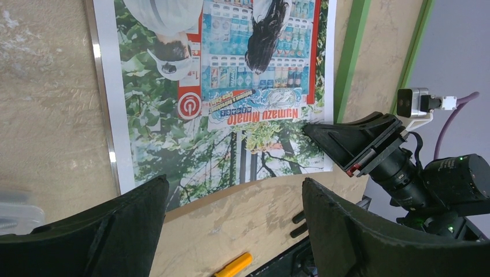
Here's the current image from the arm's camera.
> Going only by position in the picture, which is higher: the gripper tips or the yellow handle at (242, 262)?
The gripper tips.
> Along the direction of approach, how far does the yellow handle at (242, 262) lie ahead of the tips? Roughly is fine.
Roughly 4 centimeters.
